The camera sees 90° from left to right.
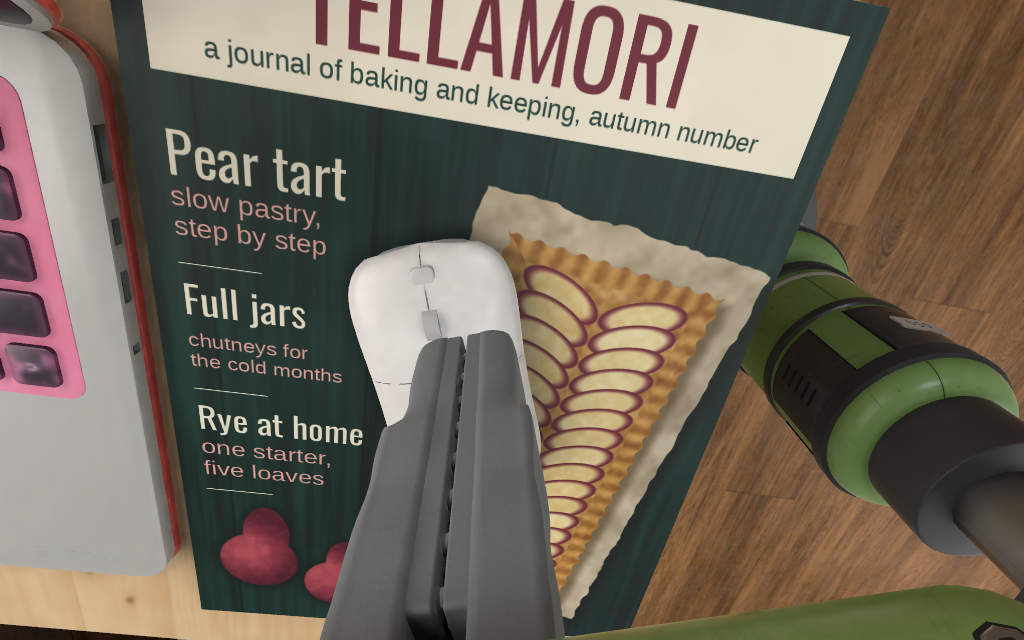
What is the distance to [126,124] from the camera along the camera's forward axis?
6.54 inches

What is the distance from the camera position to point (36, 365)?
186 millimetres

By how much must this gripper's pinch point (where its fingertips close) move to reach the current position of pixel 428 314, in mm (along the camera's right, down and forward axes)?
(-17, -7, 23)

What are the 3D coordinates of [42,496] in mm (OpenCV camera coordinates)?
(-196, 74, 216)

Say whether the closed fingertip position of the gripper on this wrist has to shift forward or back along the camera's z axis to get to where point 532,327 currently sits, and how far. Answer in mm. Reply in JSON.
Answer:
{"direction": "forward", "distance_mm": 50}

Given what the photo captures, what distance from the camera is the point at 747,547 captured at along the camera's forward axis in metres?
1.34

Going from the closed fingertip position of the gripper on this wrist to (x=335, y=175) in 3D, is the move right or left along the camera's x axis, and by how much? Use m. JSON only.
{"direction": "left", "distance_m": 0.047}

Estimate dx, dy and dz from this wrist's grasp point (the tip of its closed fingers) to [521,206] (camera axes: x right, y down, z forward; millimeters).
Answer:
(13, -43, 29)

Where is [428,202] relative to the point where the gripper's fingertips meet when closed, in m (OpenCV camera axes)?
(-0.018, -0.044, 0.028)

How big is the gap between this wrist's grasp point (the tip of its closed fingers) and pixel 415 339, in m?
0.04

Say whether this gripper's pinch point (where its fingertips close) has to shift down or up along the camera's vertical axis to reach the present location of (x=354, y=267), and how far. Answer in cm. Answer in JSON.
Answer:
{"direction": "up", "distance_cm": 2.3}

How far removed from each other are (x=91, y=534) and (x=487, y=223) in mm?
222

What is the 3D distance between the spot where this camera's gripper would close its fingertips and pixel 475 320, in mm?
26

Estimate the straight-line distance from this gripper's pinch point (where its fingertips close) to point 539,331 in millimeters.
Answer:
55

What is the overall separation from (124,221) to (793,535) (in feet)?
5.09

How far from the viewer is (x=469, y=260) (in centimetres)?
16.8

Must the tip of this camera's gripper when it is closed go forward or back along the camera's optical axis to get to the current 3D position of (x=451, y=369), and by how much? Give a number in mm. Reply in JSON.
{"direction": "back", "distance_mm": 35}

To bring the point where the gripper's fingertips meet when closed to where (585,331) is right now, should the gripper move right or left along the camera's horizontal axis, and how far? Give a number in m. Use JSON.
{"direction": "right", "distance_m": 0.038}

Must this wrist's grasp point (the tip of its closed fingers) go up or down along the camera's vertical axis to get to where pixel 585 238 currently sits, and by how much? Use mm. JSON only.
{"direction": "up", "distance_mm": 33}
